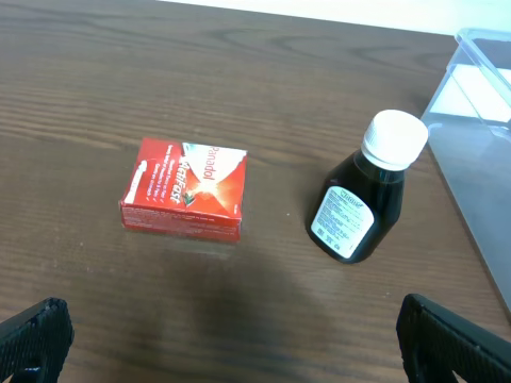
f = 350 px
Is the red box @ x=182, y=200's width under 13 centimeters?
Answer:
Yes.
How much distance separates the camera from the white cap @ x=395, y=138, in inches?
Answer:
The depth is 7.2 inches.
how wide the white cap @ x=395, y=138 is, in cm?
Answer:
Probably around 2.9 centimeters.
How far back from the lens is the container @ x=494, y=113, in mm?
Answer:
It's about 279 millimeters away.
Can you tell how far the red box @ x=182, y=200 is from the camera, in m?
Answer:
Close to 0.243 meters.
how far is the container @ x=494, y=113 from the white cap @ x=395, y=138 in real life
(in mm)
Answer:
That's roughly 166 millimeters.
